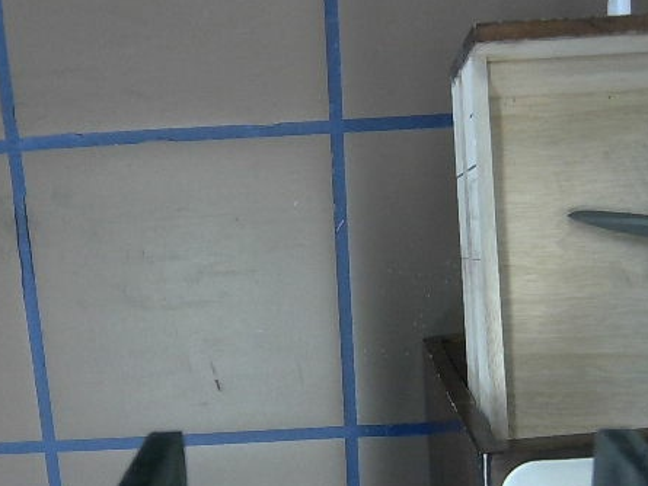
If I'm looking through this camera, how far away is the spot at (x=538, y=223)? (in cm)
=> 39.4 centimeters
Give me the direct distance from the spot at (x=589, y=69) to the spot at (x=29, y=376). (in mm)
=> 452 millimeters
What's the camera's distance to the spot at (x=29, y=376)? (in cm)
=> 53.2 centimeters
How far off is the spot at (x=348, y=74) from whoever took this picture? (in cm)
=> 50.0 centimeters
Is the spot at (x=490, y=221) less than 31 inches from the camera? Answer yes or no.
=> yes
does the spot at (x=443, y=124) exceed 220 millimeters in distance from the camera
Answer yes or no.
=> yes
